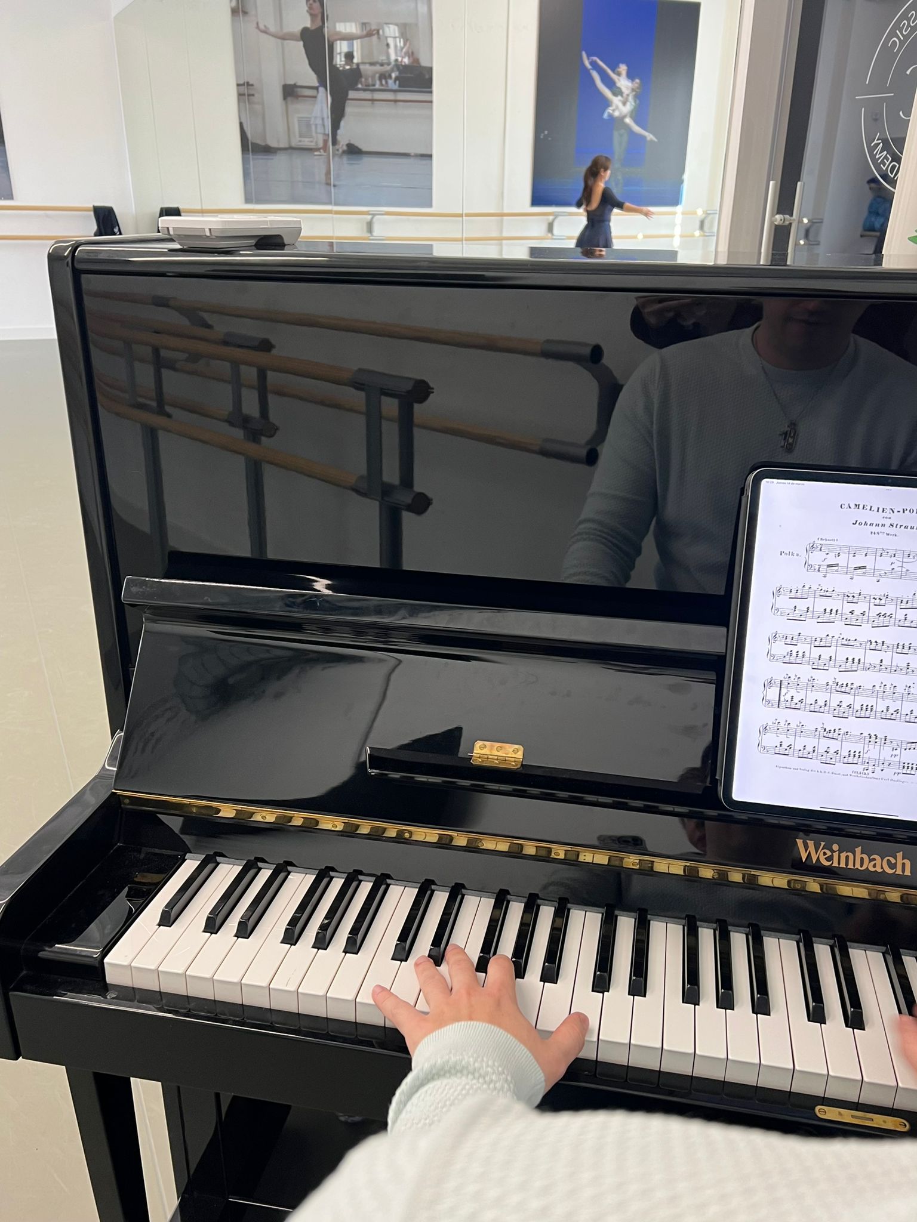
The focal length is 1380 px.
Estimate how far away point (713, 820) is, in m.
1.117
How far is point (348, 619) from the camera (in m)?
1.209
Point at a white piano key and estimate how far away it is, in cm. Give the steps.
Location: (802, 1029)
Edge pixels: (786, 938), (816, 1098)
Span in pixels = sqrt((816 - 786)^2 + (1098 - 938)^2) = 163 px
Actual span: about 11.9 cm
Depth = focal length * actual span / span in pixels = 1380 * 11.9 / 163 = 100.7 cm
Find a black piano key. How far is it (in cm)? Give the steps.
Location: (811, 978)
Edge pixels: (803, 929), (817, 1022)
Span in pixels = sqrt((817 - 803)^2 + (1022 - 929)^2) = 94 px
Actual span: about 7.2 cm
Depth = focal length * actual span / span in pixels = 1380 * 7.2 / 94 = 105.7 cm
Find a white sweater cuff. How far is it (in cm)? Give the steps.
Location: (465, 1073)
Edge pixels: (395, 1094), (531, 1054)
Span in pixels = sqrt((531 - 395)^2 + (1094 - 1054)^2) = 142 px
Actual span: about 9.4 cm
Depth = focal length * actual span / span in pixels = 1380 * 9.4 / 142 = 91.4 cm
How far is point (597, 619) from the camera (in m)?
1.163
